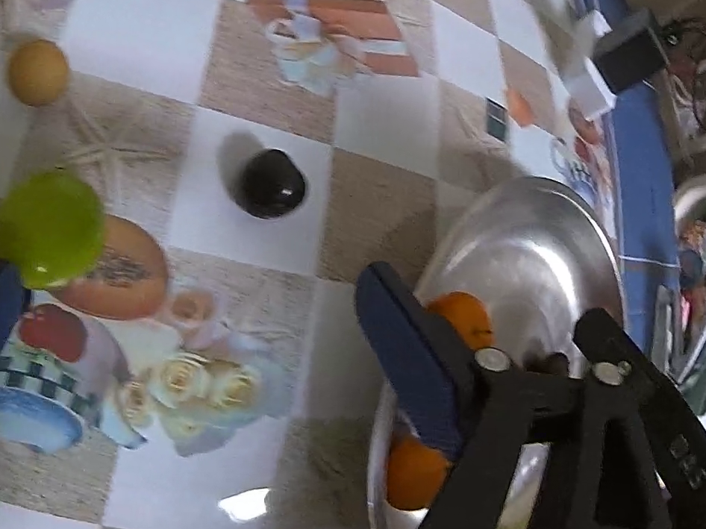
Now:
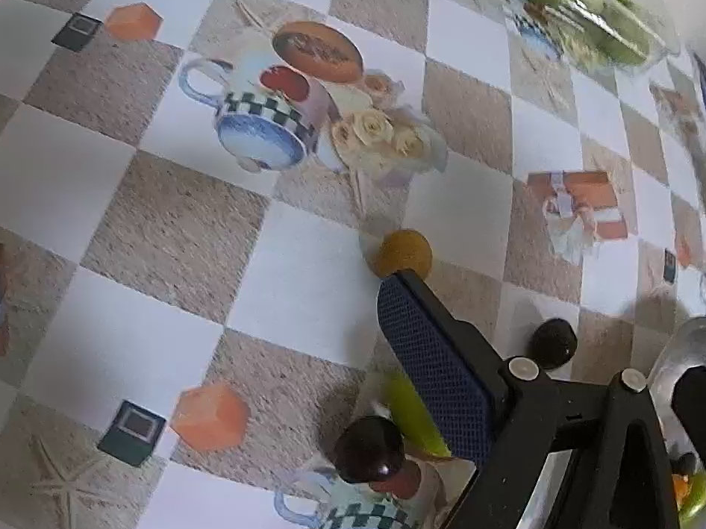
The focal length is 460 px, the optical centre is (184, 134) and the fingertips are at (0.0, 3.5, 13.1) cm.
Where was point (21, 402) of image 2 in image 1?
out of view
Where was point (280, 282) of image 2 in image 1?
out of view
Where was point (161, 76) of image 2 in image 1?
out of view
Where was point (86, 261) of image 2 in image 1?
out of view
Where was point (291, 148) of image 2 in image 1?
out of view
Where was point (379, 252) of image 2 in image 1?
[9, 68]
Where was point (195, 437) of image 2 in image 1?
out of view
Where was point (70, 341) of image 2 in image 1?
out of view
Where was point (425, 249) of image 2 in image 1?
[59, 61]
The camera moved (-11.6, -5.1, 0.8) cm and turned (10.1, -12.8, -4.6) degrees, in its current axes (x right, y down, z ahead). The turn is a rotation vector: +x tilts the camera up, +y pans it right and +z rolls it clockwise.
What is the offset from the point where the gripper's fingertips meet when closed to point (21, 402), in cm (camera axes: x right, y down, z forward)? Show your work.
In image 1: out of view, so can't triangulate
Depth by eye: about 15.9 cm
Right of the camera: about -6.8 cm
Down from the camera: about 11.1 cm
Offset = (right, down, depth) - fingertips = (-6.8, 11.1, 15.9) - (0.0, 3.5, 13.1) = (-6.8, 7.6, 2.8) cm
Would closing now pinch that exact spot? no
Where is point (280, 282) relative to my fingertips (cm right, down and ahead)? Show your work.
In image 1: out of view, so can't triangulate
Depth by eye: about 18.9 cm
Right of the camera: about 4.2 cm
Down from the camera: about 6.4 cm
Offset = (right, down, depth) - fingertips = (4.2, 6.4, 18.9) - (0.0, 3.5, 13.1) = (4.2, 2.9, 5.8) cm
Would closing now pinch that exact spot? no
